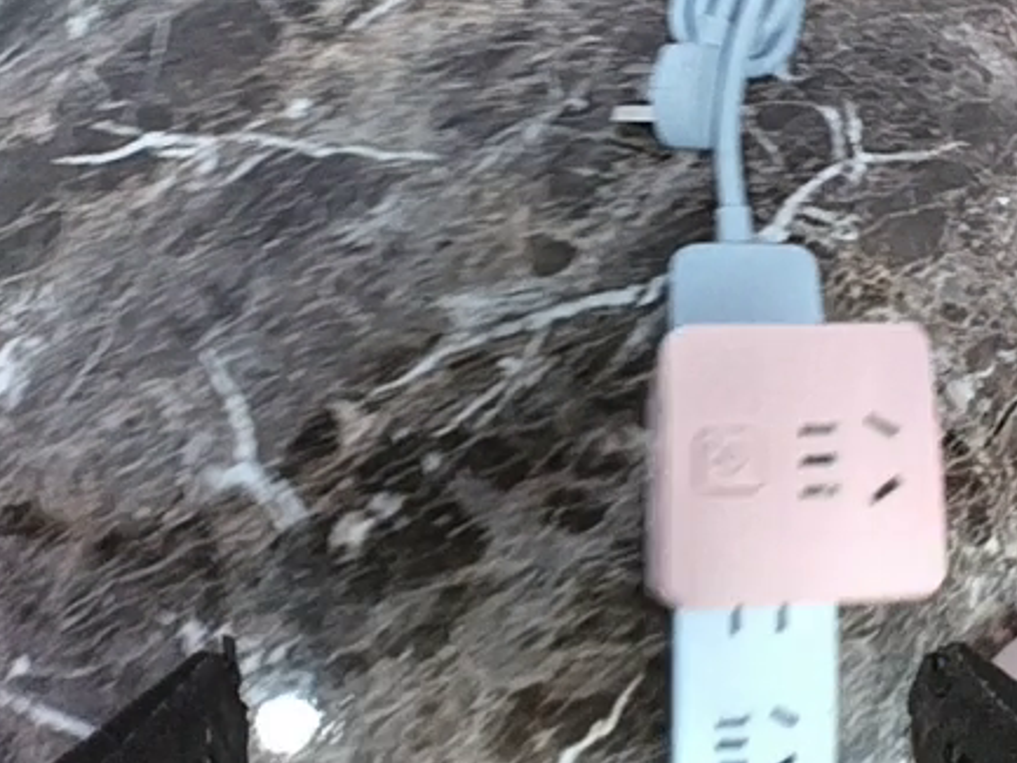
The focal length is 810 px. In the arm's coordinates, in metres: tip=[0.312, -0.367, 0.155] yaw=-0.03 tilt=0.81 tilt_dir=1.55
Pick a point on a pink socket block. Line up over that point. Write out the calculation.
Pink socket block: pixel (795, 435)
Where the gripper would land: (594, 645)
Gap right in the picture ≈ 0.043 m
Gap up in the picture ≈ 0.045 m
Picture right, in the arm's axes = (cos(yaw), sin(yaw)) = (cos(-0.03), sin(-0.03)) = (1.000, -0.030)
Picture up, in the arm's axes = (-sin(yaw), cos(yaw)) = (0.030, 1.000)
Move = gap right × picture right + gap up × picture up = 0.043 × (1.000, -0.030) + 0.045 × (0.030, 1.000) = (0.044, 0.044) m
Goal = tip + move = (0.312, -0.367) + (0.044, 0.044) = (0.356, -0.323) m
Length of the move = √(0.044² + 0.044²) = 0.062 m
Lined up to begin with (within 0.02 m)? 0.062 ≥ 0.02, so no
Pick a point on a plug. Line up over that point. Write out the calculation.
Plug: pixel (755, 670)
Where the gripper would land: (594, 645)
Gap right in the picture ≈ 0.043 m
Gap up in the picture ≈ -0.008 m
Picture right, in the arm's axes = (cos(yaw), sin(yaw)) = (cos(-0.03), sin(-0.03)) = (1.000, -0.030)
Picture up, in the arm's axes = (-sin(yaw), cos(yaw)) = (0.030, 1.000)
Move = gap right × picture right + gap up × picture up = 0.043 × (1.000, -0.030) + (-0.008) × (0.030, 1.000) = (0.043, -0.009) m
Goal = tip + move = (0.312, -0.367) + (0.043, -0.009) = (0.355, -0.376) m
Length of the move = √(0.043² + (-0.009)²) = 0.044 m
Lined up to begin with (within 0.02 m)? 0.044 ≥ 0.02, so no
